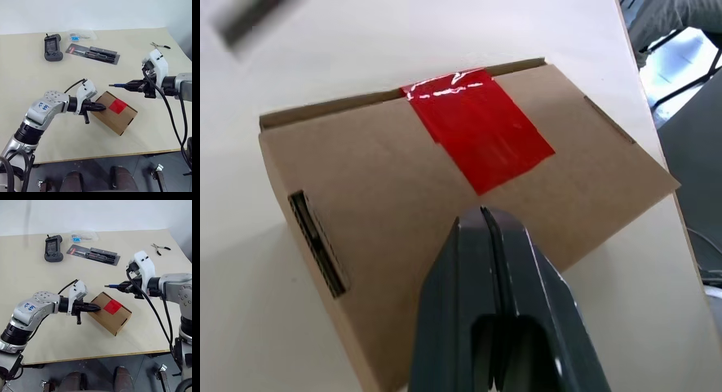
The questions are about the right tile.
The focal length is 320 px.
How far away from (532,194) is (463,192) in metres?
0.026

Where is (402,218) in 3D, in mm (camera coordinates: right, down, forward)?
(-18, 7, 99)

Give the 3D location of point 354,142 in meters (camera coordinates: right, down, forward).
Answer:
(-0.037, -0.019, 0.111)

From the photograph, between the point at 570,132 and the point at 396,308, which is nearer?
the point at 396,308

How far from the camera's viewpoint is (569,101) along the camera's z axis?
0.161 m

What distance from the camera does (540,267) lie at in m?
0.066

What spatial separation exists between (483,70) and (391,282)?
0.117 meters

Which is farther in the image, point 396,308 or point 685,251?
point 685,251

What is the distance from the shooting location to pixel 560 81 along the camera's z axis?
17.1 cm

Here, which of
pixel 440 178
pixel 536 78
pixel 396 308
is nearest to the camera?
pixel 396 308

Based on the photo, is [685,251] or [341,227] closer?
[341,227]

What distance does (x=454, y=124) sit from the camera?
0.130m

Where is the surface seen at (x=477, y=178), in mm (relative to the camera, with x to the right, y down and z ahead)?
(6, -7, 117)

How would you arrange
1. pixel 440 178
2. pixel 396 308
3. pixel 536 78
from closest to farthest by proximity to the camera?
pixel 396 308
pixel 440 178
pixel 536 78

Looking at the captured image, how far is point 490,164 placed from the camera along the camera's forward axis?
123mm

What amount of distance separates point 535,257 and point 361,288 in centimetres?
4.7

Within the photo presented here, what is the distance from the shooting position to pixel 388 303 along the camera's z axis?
8.4 cm

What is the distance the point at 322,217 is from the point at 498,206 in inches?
2.22

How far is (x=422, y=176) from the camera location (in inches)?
4.35

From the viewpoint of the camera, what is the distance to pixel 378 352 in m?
0.077

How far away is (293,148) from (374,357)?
0.070m

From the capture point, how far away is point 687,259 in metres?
0.203
